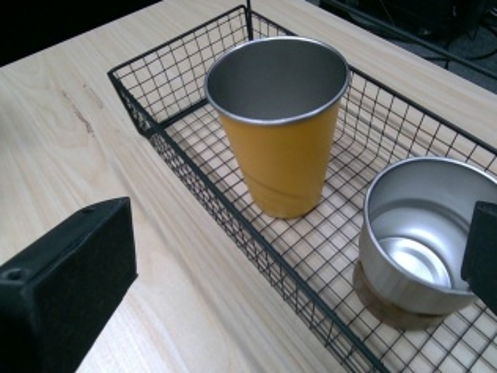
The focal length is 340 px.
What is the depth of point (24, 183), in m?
0.317
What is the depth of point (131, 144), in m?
0.338
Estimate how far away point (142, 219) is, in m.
0.284
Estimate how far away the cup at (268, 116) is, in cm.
23.2
